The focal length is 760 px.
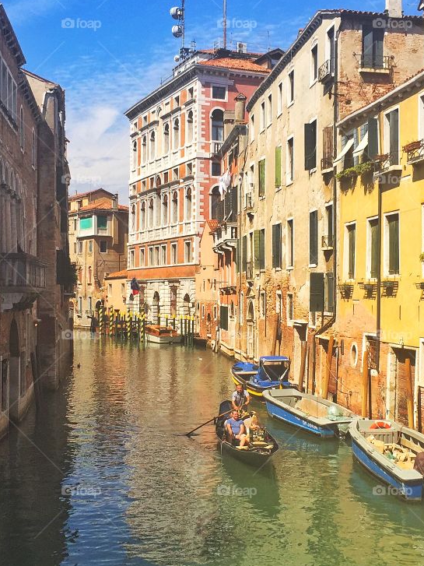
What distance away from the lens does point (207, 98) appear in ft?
168

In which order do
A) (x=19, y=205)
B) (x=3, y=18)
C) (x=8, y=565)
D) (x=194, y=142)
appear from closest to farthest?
(x=8, y=565) → (x=3, y=18) → (x=19, y=205) → (x=194, y=142)

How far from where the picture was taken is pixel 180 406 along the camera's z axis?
2529cm

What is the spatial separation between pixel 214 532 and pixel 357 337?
918 centimetres

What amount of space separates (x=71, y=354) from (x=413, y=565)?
29.4m

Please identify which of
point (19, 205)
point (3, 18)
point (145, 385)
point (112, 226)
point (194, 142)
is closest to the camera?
point (3, 18)

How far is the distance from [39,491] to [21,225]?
32.7ft

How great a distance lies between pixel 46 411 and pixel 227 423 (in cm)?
855

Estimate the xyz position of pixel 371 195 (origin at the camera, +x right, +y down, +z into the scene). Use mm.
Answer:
(4105, -2261, 19641)

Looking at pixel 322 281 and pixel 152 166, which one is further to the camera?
pixel 152 166

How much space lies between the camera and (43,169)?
92.5ft

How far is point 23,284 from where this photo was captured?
19.1 meters

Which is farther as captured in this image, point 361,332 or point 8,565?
point 361,332

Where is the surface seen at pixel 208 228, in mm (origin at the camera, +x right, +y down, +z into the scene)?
(-248, -3532, 49665)

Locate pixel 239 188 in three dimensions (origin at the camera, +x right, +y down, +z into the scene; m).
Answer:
(1.34, -4.66, 37.59)

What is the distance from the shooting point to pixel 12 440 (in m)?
19.2

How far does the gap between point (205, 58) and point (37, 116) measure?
28973mm

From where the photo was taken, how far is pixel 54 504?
46.0ft

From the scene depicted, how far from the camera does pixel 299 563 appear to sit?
11012 mm

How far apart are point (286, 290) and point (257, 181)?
277 inches

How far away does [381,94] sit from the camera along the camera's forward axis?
22.1 meters

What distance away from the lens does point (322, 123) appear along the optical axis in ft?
76.5

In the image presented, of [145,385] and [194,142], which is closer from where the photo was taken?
[145,385]
